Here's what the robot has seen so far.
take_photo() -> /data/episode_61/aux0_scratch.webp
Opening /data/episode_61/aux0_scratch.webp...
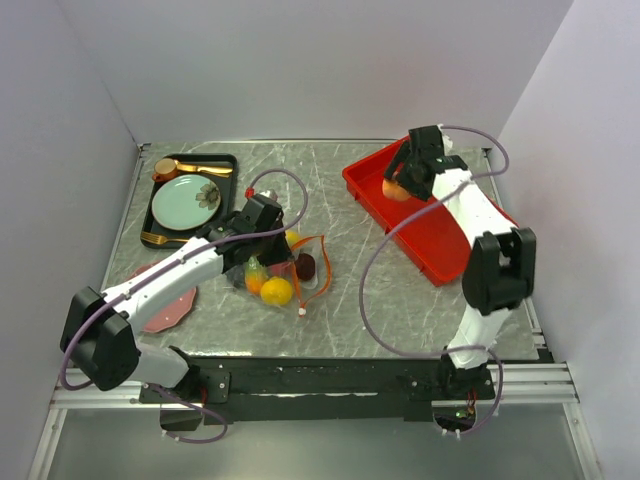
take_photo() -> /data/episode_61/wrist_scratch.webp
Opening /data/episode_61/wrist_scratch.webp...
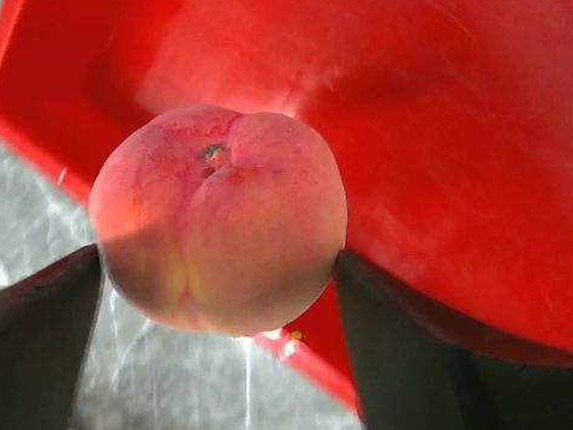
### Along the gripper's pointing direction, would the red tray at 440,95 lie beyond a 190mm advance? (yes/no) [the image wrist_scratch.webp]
No

